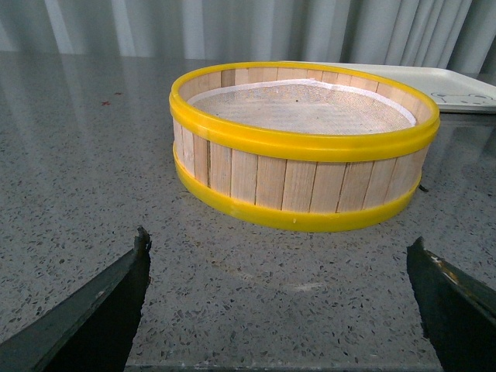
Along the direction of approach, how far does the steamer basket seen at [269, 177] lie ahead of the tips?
around 8.9 cm
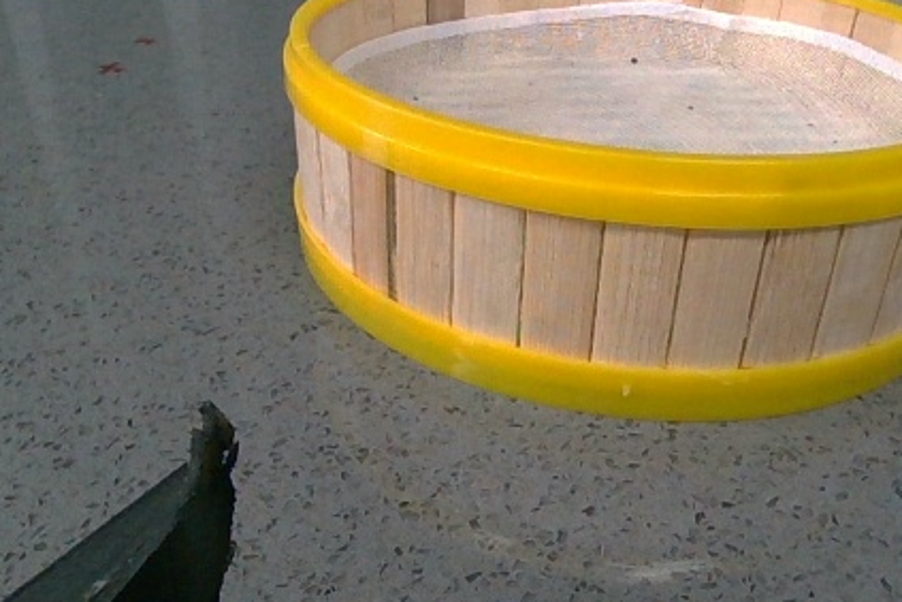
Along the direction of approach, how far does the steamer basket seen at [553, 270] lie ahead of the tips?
around 9.0 cm
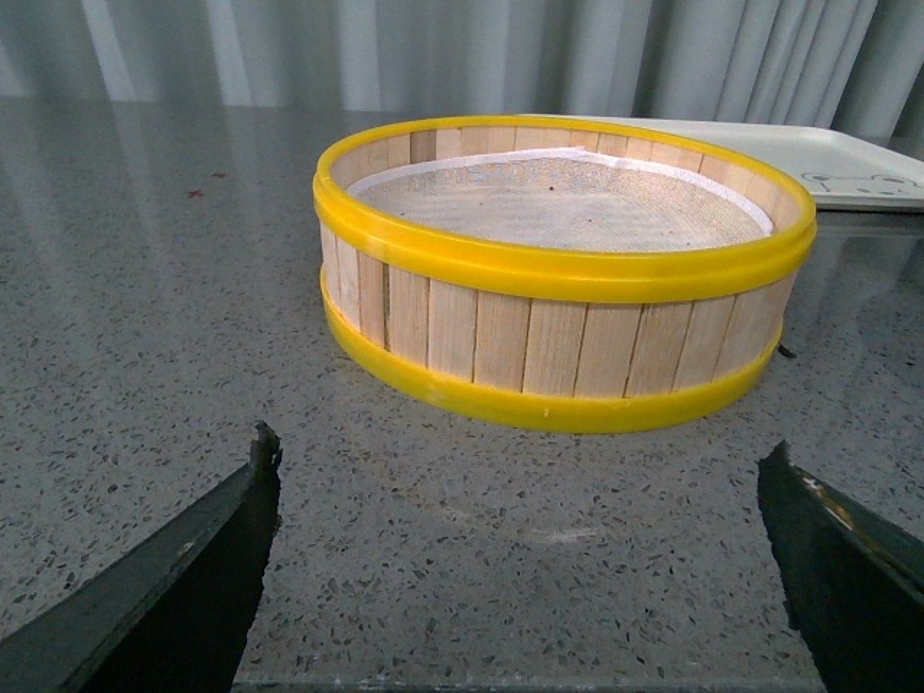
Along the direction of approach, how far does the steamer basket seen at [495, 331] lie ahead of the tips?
around 8.9 cm
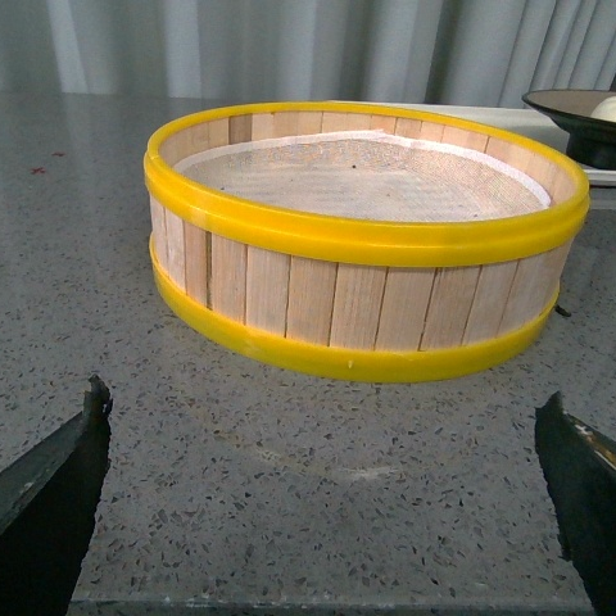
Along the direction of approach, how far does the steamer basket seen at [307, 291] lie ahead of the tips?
around 9.0 cm
